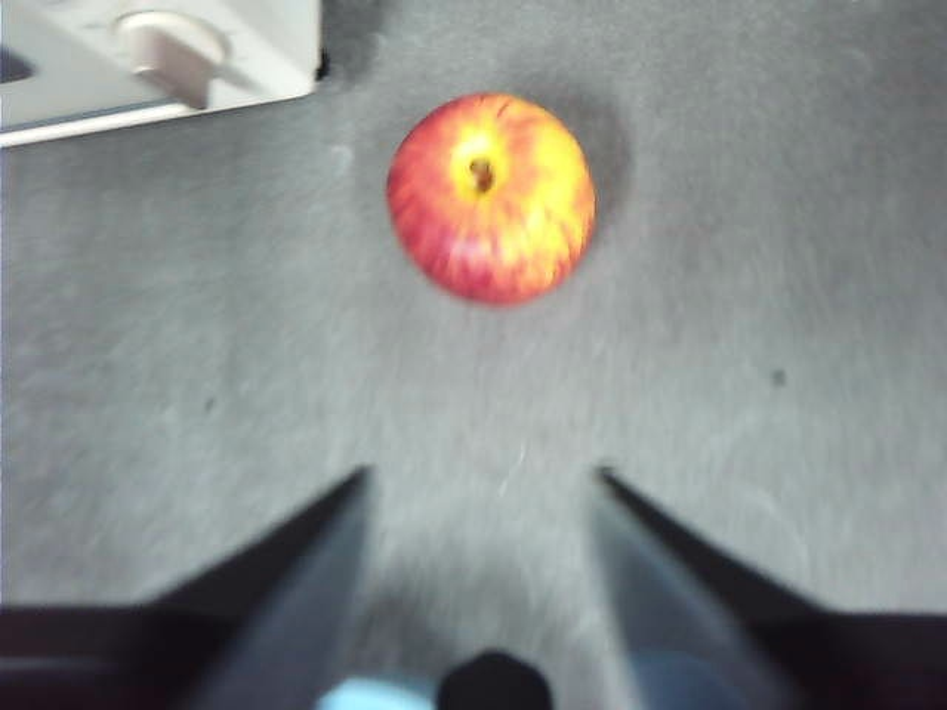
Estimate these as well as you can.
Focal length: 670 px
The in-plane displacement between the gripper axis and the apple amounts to 0.003 metres right and 0.040 metres up.
